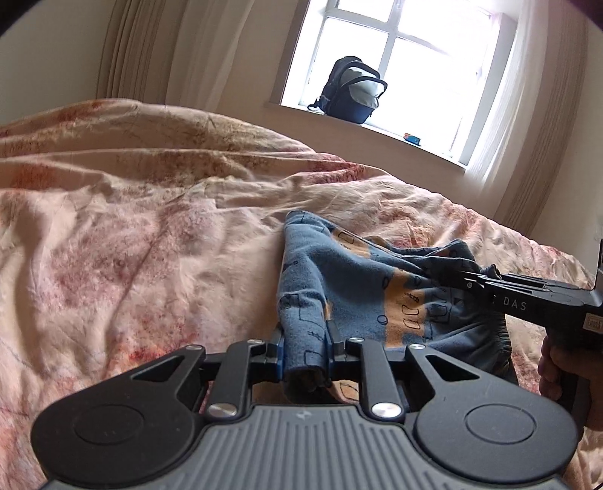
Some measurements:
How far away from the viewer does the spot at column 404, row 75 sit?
1.8 m
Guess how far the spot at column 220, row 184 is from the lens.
0.3 m
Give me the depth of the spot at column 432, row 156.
1.6 m
